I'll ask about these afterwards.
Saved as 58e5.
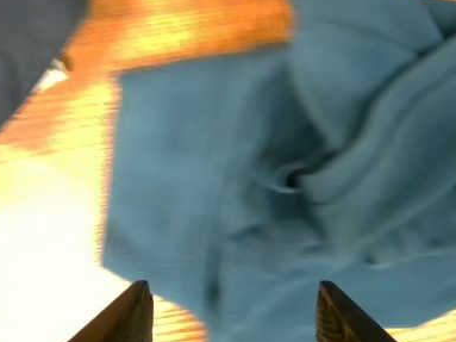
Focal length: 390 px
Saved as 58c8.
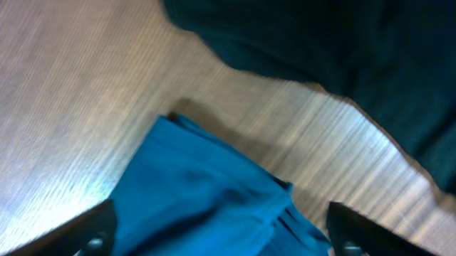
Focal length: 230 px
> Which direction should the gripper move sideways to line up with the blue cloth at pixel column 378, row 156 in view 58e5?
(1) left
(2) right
(2)
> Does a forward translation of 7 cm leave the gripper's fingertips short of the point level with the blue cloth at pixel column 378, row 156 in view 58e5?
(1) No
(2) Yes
(2)
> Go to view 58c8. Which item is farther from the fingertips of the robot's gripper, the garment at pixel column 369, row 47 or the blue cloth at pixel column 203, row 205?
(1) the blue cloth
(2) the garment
(2)
